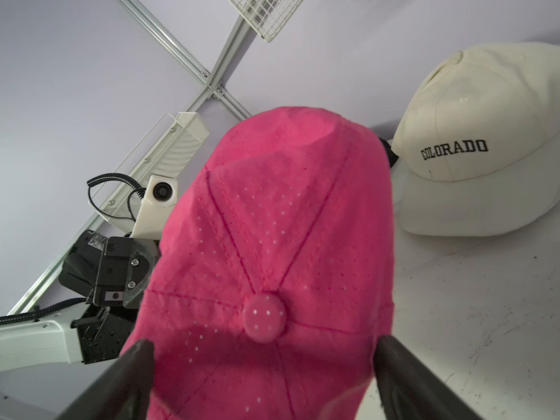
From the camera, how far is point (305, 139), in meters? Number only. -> 0.107
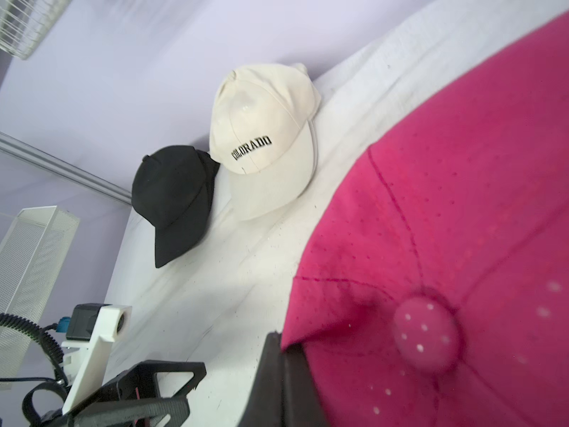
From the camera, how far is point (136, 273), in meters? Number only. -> 0.597
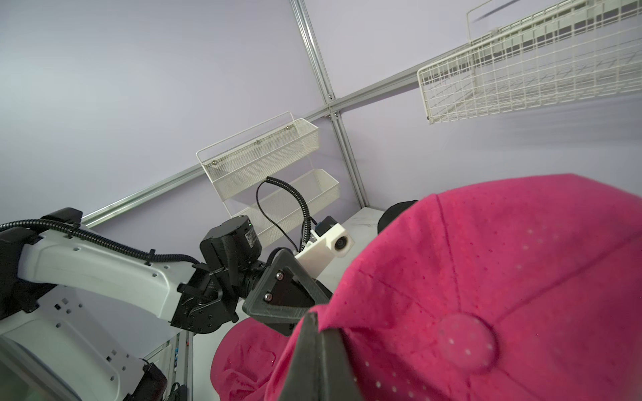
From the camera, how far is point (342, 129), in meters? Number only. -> 0.849
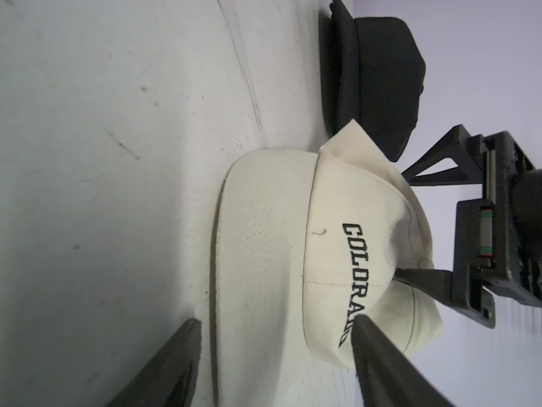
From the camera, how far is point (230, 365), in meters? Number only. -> 0.111
